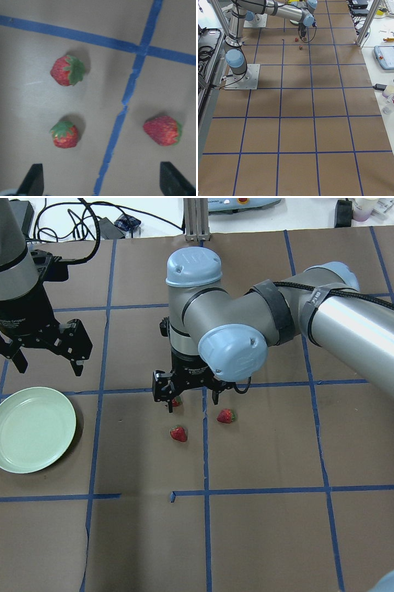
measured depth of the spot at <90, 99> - 21.9 centimeters
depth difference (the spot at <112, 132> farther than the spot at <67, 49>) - 3.4 centimeters
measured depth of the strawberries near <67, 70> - 17.8 centimeters
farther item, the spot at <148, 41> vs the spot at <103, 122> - the spot at <103, 122>
